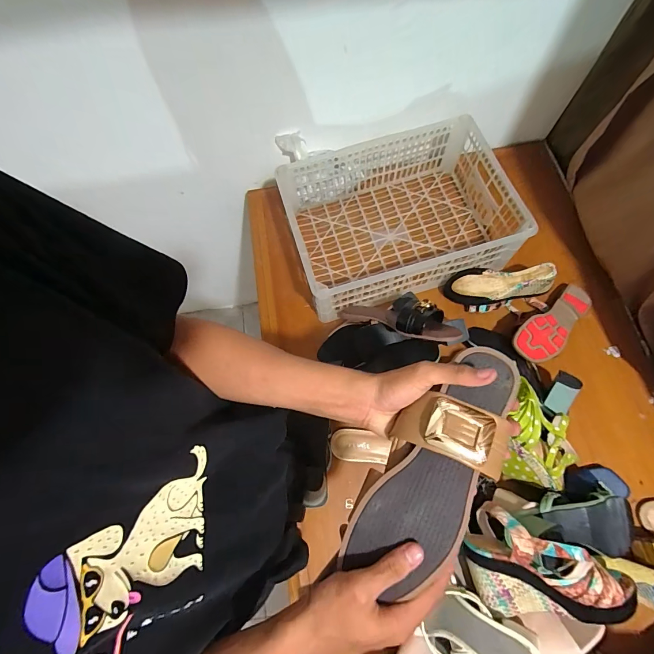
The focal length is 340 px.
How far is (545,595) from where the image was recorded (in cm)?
45.9

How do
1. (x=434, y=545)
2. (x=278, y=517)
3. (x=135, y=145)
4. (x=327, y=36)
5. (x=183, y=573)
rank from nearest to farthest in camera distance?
(x=183, y=573)
(x=434, y=545)
(x=278, y=517)
(x=327, y=36)
(x=135, y=145)

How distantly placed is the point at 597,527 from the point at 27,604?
66.7 cm

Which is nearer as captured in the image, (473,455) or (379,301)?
(473,455)

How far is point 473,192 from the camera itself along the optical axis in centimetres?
77.7

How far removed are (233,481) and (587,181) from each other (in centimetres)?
89.8

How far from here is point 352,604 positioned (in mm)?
276

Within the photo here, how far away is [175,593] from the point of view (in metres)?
0.248

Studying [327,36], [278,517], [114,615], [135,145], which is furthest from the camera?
[135,145]

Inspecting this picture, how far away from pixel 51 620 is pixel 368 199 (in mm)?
845

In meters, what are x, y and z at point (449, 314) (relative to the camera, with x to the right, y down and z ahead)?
(0.265, -0.027, 0.734)

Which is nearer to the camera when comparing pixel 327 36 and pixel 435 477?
pixel 435 477

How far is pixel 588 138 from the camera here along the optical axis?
71.0 centimetres

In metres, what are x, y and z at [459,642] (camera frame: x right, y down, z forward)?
(0.176, 0.419, 0.451)

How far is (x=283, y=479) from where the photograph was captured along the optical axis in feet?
1.373

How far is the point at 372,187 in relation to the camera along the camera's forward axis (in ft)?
2.765

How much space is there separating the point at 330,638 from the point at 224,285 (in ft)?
3.127

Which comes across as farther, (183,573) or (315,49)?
(315,49)

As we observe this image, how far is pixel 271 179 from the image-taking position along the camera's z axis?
876 mm

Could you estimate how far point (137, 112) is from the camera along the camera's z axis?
71.4 cm

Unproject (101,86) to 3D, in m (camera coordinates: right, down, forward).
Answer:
(-0.439, -0.469, 0.661)

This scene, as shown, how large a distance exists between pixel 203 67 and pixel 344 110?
291 millimetres

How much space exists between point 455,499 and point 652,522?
0.554 m
